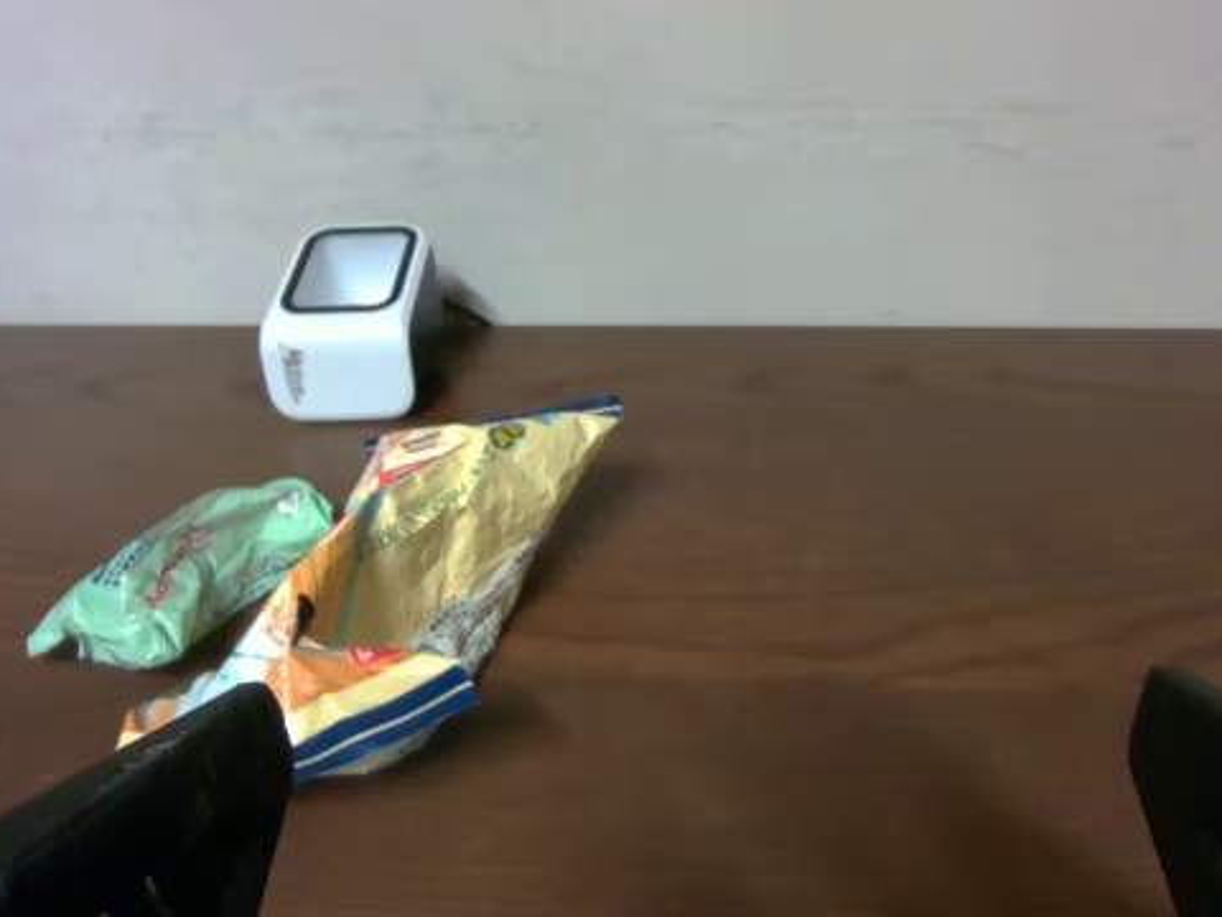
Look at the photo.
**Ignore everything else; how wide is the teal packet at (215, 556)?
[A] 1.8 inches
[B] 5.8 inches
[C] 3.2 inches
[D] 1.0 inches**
A

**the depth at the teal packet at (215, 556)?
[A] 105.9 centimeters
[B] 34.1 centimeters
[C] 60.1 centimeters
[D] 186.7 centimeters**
B

